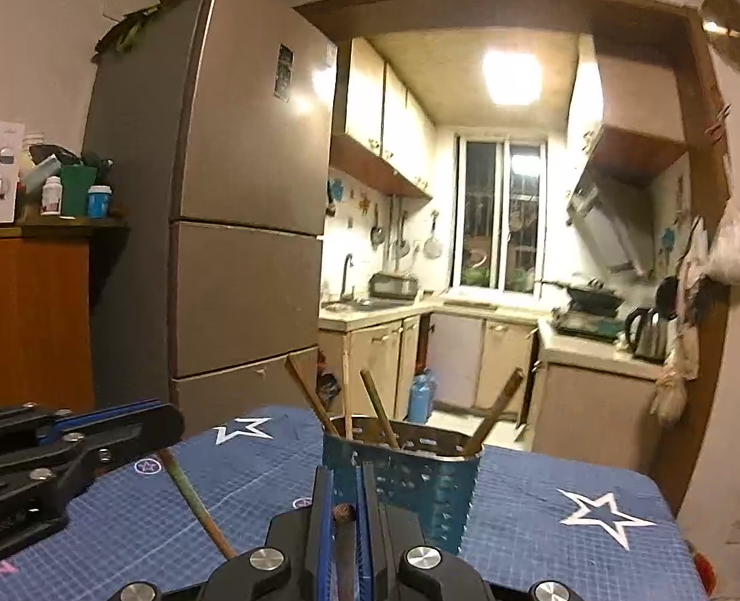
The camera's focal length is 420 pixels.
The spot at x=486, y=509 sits 0.5m from the camera.
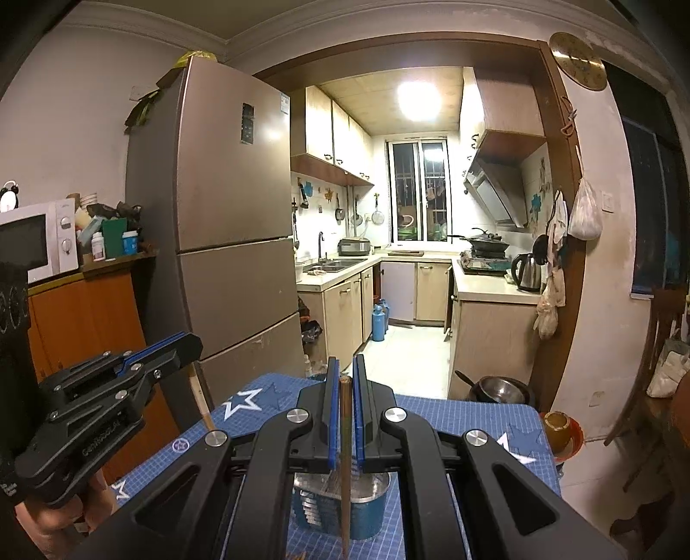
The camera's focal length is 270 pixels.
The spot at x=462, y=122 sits 2.0m from the camera.
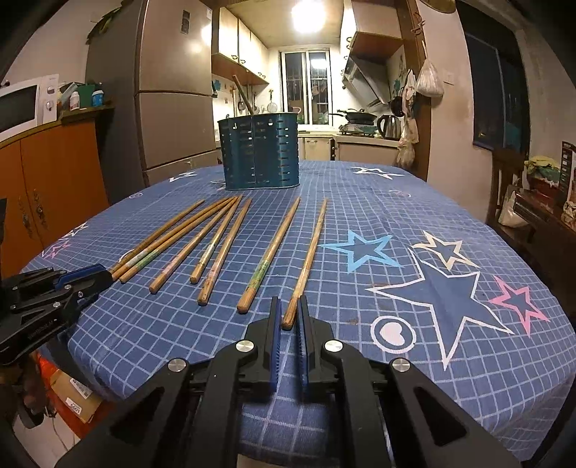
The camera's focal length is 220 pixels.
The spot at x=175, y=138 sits 0.9m from the camera.
